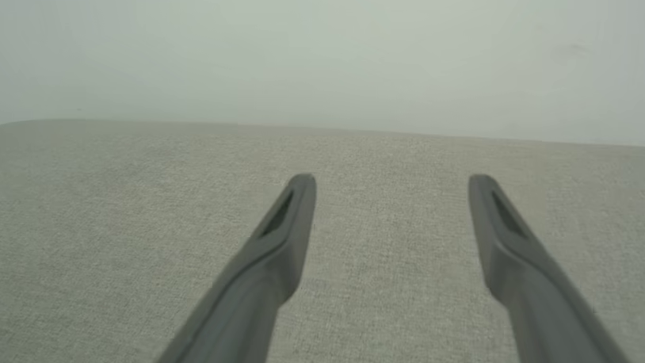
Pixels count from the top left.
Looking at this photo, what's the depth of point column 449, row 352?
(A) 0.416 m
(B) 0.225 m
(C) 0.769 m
B
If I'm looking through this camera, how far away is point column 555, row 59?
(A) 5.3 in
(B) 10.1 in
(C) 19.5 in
C
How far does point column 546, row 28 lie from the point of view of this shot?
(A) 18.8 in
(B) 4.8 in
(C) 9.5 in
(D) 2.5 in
A
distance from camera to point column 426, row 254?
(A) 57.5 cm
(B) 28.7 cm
B
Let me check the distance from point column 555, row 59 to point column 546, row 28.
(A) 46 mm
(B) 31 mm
A
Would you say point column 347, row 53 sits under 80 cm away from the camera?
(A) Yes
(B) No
A
